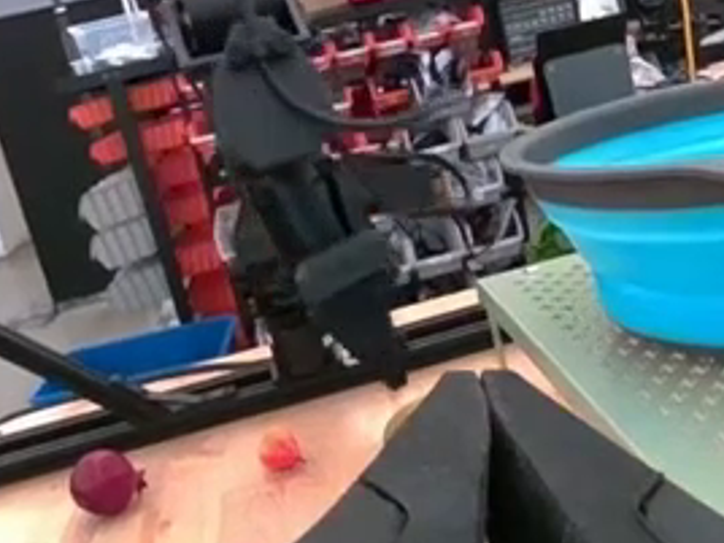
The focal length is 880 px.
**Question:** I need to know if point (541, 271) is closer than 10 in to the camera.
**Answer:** No.

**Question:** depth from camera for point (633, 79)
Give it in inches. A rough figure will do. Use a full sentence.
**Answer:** The estimated depth of point (633, 79) from the camera is 98 in.

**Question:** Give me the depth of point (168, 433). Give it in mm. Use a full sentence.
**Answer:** Along the camera's viewing axis, point (168, 433) is 773 mm out.

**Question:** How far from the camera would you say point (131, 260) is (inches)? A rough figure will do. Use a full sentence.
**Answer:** The estimated depth of point (131, 260) from the camera is 113 in.

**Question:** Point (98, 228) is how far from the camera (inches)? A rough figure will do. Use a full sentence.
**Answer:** Point (98, 228) is at a depth of 112 in.

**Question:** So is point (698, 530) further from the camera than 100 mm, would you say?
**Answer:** No.

